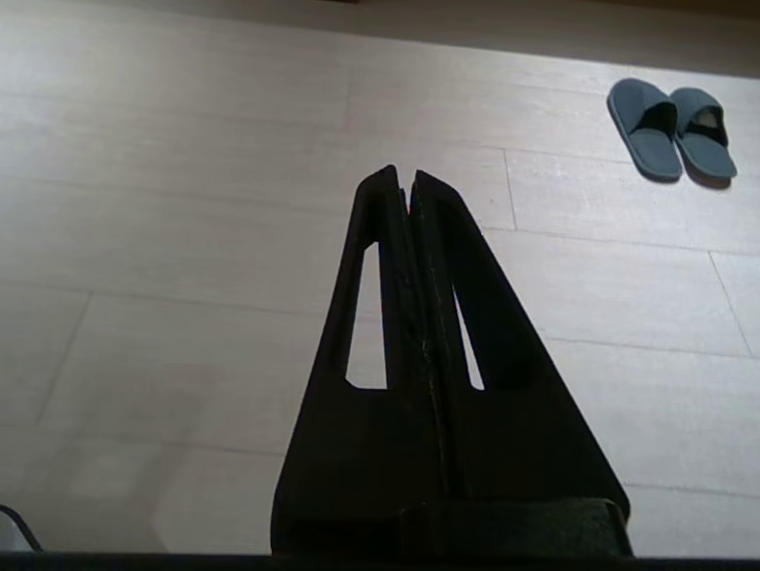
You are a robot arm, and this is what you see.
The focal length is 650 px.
The width across the grey-blue fabric slipper seen at (701, 129) works out to 0.1 metres.
In this image, the depth of the grey-blue fabric slipper seen at (701, 129) is roughly 1.2 metres.
